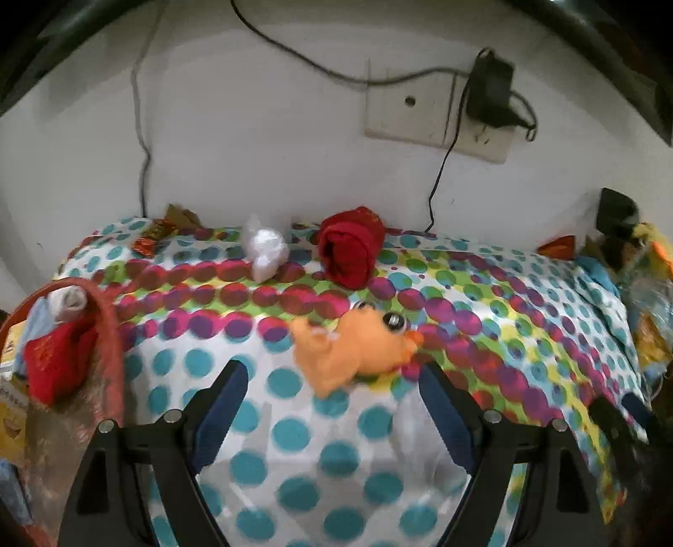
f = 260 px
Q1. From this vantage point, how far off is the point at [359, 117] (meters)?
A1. 0.214 meters.

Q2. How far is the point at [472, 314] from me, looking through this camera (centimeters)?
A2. 22.5 centimeters.

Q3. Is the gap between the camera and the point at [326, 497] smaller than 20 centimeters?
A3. Yep.

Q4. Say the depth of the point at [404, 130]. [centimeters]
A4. 21.9 centimeters.

